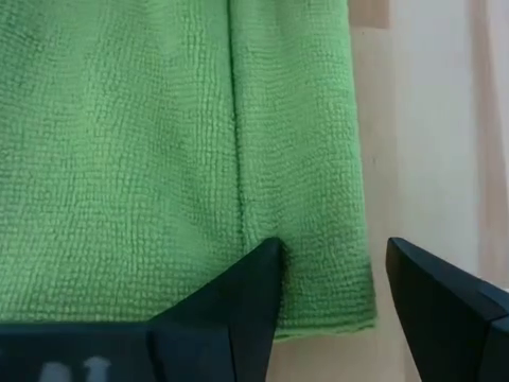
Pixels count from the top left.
Which one, up or down in the camera frame, makes the tool point straight at the green towel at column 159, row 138?
up
For the next grasp on the green towel, shift left or shift right?
left
How far forward must the end effector still travel before its fingertips draw even with the green towel?
0.5 in
